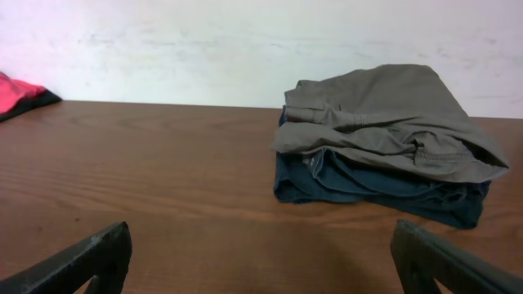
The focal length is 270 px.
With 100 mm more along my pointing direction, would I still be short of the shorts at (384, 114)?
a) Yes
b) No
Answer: a
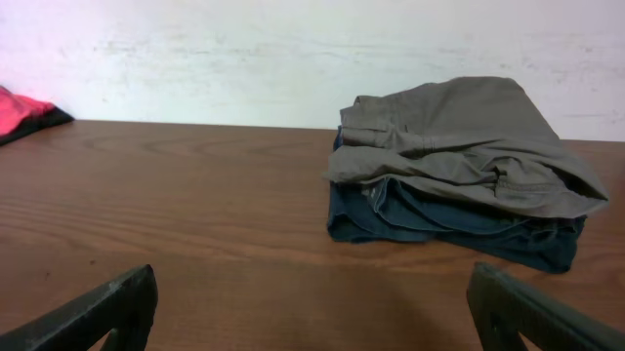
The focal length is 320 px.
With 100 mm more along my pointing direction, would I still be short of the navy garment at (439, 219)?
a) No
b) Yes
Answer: b
